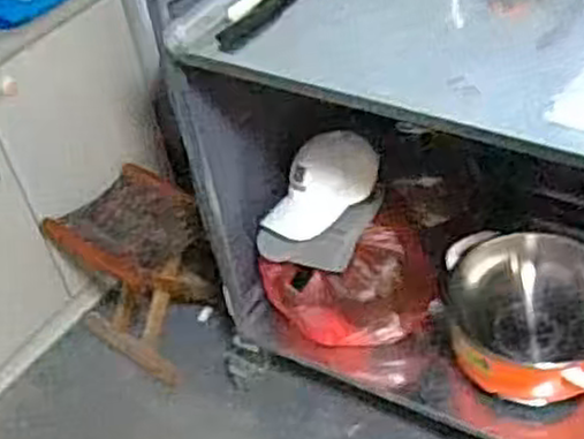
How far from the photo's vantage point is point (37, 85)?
191.2 cm

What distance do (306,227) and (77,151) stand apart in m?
0.691

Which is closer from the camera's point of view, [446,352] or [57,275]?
[446,352]

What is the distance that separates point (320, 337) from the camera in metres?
1.705

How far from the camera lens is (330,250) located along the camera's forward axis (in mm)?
1636

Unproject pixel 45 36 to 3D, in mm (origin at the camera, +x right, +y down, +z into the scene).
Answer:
(-532, -400, 1906)

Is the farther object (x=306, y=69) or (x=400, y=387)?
(x=400, y=387)

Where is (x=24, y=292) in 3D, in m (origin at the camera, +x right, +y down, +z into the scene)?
(-0.602, 0.164, 2.016)

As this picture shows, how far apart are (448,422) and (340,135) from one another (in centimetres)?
62.2

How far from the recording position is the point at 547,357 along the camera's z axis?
1.603 meters

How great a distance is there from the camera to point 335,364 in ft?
5.614

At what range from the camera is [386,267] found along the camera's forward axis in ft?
5.423

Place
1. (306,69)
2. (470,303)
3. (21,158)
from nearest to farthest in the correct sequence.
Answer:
(306,69) < (470,303) < (21,158)

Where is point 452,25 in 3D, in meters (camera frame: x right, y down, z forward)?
(0.293, -0.354, 1.524)

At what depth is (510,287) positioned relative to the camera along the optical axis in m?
1.590

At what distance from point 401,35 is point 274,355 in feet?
2.476

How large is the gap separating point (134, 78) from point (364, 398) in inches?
39.25

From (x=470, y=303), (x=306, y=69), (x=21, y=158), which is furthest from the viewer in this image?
(x=21, y=158)

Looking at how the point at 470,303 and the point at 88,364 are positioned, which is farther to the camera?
the point at 88,364

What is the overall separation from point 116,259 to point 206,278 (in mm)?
262

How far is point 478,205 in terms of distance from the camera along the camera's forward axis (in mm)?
1807

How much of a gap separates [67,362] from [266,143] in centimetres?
74.7

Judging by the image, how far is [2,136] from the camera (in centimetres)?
186.1
